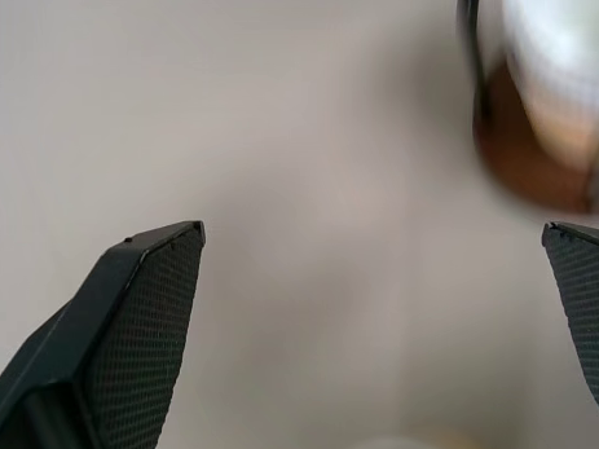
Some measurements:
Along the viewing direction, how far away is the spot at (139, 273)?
72 millimetres
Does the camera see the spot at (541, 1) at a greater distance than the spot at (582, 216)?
nope
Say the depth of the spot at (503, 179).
245 millimetres
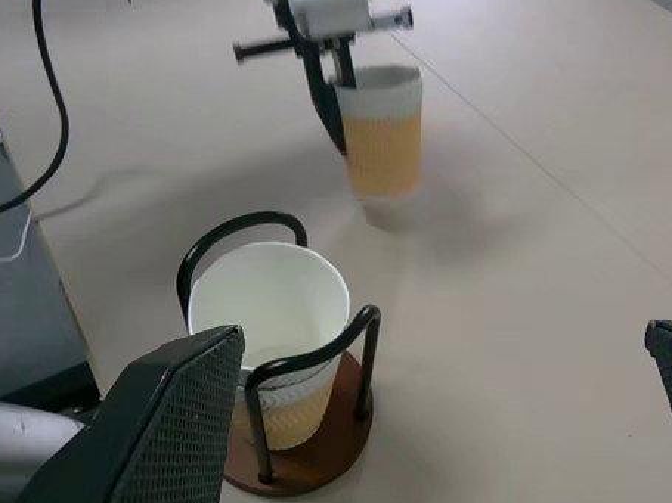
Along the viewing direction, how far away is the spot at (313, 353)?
226 millimetres
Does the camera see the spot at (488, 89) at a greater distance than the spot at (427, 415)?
yep
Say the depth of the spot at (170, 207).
434 millimetres
